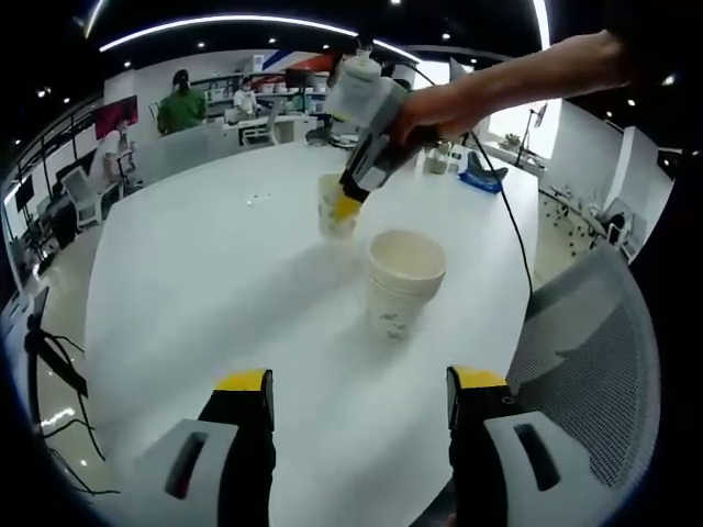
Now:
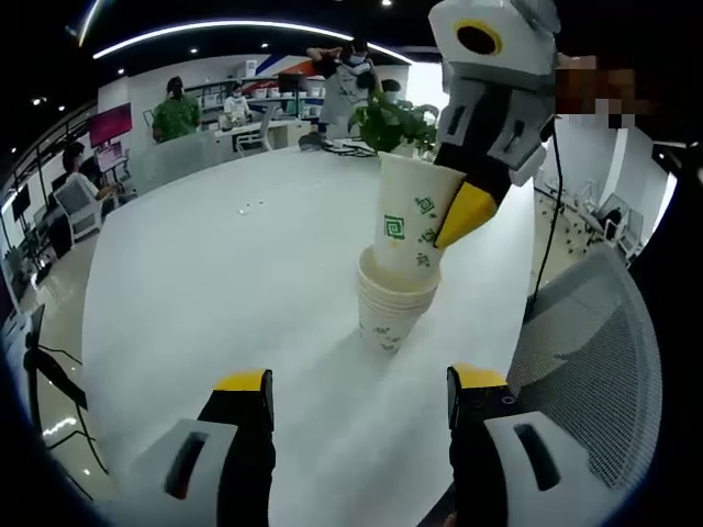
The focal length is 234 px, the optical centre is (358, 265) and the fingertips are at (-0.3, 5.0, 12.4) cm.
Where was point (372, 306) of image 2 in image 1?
[380, 292]
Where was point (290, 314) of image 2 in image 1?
[295, 303]
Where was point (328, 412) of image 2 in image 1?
[332, 401]
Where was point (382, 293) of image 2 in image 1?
[391, 279]
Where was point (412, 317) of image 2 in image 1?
[419, 304]
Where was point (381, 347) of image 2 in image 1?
[387, 335]
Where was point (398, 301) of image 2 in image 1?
[406, 286]
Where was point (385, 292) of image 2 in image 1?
[393, 277]
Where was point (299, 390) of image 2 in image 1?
[303, 378]
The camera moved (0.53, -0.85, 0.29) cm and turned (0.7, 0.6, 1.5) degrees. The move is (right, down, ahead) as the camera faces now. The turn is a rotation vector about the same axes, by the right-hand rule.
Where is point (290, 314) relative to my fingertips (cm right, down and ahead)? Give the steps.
In image 1: (295, 303)
Lens distortion: small
Without the rotation = (295, 303) rotated by (-0.7, -0.6, -1.5) degrees = (293, 308)
Shift in y = 308 − 314 = -6 px, too small to triangulate
Depth by eye ≈ 28.1 cm
Right of the camera ≈ -8.5 cm
Down from the camera ≈ 6.2 cm
Offset = (right, down, depth) − fingertips = (-8.5, 6.2, 28.1) − (-0.3, 5.0, 12.4) = (-8.2, 1.2, 15.7) cm
Between the fingers? no
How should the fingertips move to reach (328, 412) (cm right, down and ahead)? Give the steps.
In image 1: (332, 401)
Lens distortion: too large to triangulate
Depth by eye ≈ 19.1 cm
Right of the camera ≈ -2.8 cm
Down from the camera ≈ 14.1 cm
Offset = (right, down, depth) − fingertips = (-2.8, 14.1, 19.1) − (-0.3, 5.0, 12.4) = (-2.5, 9.1, 6.7) cm
Between the fingers? no
